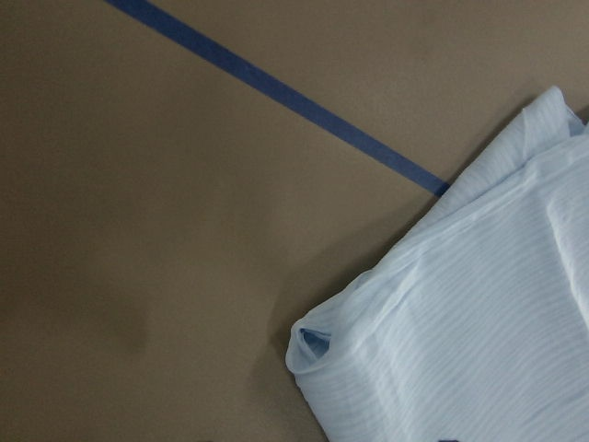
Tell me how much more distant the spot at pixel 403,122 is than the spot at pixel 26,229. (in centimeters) Estimated 6.8 cm.
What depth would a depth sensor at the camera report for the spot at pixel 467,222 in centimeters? The depth is 24.7 cm.
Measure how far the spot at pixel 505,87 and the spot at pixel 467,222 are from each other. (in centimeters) 9.0 cm
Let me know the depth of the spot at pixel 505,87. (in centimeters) The camera is 26.4 cm from the spot at pixel 505,87.
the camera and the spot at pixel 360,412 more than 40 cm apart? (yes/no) No
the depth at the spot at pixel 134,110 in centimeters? Estimated at 18.2 cm.
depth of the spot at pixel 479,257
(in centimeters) It's about 25.1 cm away.
